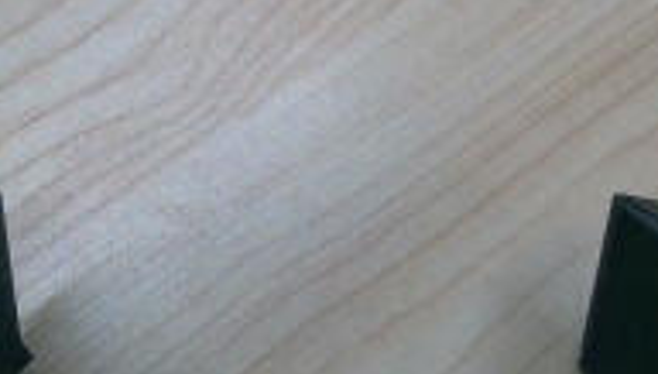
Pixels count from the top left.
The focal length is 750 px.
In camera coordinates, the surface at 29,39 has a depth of 0.127m.
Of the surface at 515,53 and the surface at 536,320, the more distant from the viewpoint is the surface at 515,53.
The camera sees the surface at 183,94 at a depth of 0.125m.
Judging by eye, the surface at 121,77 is 0.125m from the camera.
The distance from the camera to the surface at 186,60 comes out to 0.128m.
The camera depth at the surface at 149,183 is 0.117m.
